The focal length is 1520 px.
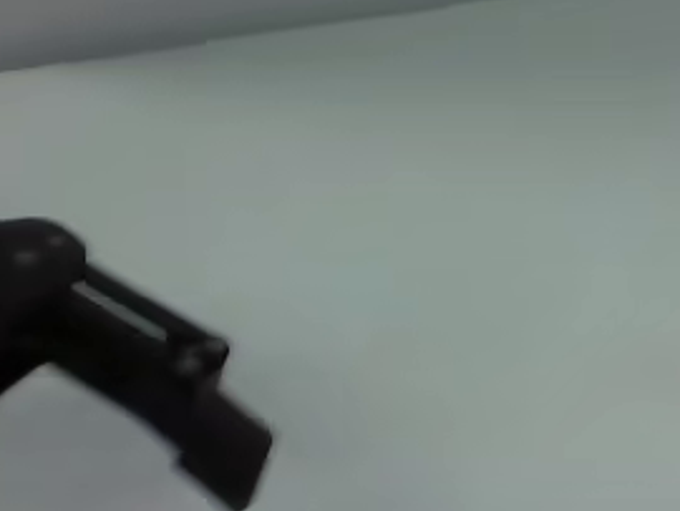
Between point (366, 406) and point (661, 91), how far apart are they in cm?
25.3

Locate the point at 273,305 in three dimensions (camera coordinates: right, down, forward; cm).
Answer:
(-2.3, 1.8, 52.9)

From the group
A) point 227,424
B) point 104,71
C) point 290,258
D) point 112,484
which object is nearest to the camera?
point 227,424

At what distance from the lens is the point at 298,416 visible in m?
0.47

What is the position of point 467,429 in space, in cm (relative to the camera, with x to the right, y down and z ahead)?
(3.9, 5.3, 46.2)

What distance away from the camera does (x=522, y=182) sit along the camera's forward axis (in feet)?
1.95

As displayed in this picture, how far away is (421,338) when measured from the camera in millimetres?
506

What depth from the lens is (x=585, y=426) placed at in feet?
1.51

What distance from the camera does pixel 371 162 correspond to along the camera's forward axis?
618 millimetres

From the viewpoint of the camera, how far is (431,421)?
467 millimetres

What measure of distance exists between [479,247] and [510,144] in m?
0.08

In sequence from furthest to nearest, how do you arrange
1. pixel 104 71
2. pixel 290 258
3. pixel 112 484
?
pixel 104 71 > pixel 290 258 > pixel 112 484

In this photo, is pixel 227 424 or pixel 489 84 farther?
pixel 489 84

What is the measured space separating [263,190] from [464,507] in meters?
0.21

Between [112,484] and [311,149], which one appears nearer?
[112,484]

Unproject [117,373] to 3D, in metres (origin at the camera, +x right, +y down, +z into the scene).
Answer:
(-0.043, 0.023, 0.299)

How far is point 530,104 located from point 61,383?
0.26m

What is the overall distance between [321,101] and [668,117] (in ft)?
0.49

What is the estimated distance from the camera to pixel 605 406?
467 mm

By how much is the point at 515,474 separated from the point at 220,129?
0.855 feet

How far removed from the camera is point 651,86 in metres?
0.66

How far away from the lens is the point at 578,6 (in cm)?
74.3

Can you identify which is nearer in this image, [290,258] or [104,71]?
[290,258]
